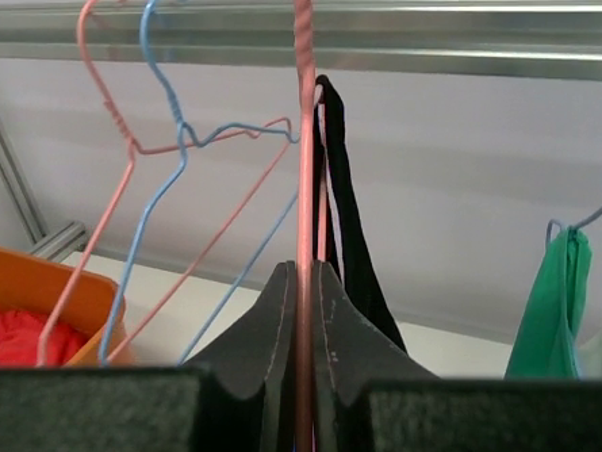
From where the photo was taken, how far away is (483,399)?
0.033 meters

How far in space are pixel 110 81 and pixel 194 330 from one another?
15.45 inches

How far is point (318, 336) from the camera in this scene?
0.094 meters

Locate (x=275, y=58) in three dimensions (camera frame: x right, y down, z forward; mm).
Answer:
(-14, -89, 279)

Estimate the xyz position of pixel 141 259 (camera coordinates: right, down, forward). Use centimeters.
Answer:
(-29.7, 6.1, 98.9)

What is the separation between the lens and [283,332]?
0.095 metres

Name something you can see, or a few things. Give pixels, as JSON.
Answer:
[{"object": "pink wire", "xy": [303, 154]}, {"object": "black strap", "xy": [344, 202]}]

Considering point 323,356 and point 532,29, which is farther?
point 532,29

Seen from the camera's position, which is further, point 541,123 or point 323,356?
point 541,123

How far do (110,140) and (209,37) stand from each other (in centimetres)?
62.4

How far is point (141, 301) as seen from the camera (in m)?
0.872

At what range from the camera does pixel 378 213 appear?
72.1cm

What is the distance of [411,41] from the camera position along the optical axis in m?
0.250

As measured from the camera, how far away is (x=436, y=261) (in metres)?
0.727

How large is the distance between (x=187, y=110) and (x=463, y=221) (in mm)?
411

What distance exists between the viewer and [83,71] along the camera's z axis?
2.601 ft

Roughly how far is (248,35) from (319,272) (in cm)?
18.7

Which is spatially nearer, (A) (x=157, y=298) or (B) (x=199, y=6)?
(B) (x=199, y=6)
